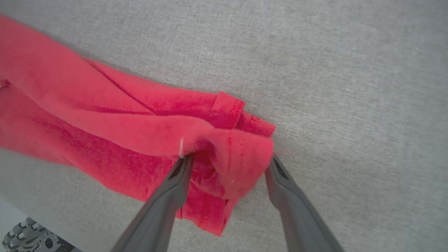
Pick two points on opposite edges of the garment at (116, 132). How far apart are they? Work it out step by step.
True span ~ 9.0 cm
Edge pixels: (97, 180), (139, 77)
Apparent span = sqrt((139 - 97)**2 + (180 - 77)**2) = 111 px
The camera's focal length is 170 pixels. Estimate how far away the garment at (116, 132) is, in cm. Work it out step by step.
Depth = focal length * true span / apparent span = 170 * 9.0 / 111 = 13.8 cm
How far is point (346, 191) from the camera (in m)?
0.123
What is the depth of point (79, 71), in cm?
13.8
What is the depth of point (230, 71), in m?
0.141
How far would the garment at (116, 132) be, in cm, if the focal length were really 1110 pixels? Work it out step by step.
Depth = focal length * true span / apparent span = 1110 * 9.0 / 111 = 90.0 cm
